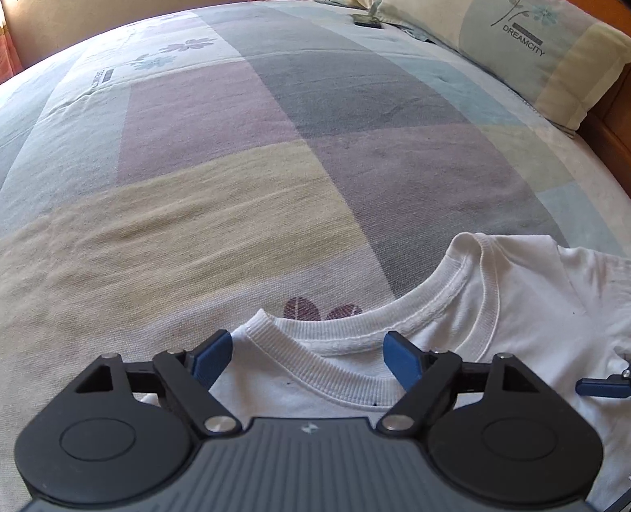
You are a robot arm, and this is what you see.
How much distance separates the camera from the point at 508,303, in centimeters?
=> 18.5 cm
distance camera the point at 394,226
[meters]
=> 0.212 m
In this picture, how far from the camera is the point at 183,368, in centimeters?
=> 8.5 cm
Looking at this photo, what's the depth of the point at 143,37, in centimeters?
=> 49.6 cm
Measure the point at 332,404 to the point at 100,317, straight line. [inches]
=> 5.9 in
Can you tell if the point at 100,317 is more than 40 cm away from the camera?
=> no
